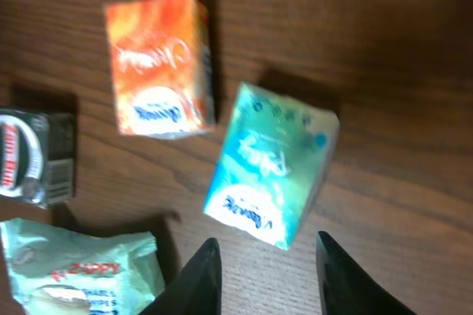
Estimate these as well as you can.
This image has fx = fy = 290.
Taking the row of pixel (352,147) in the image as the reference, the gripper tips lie below it.
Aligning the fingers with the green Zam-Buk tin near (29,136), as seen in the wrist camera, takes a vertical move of 6 mm up.
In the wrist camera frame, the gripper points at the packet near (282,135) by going up.
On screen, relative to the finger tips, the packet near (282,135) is higher.
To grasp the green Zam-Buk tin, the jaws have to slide left.
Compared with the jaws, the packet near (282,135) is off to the right.
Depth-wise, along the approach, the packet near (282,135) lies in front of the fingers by 57 mm.
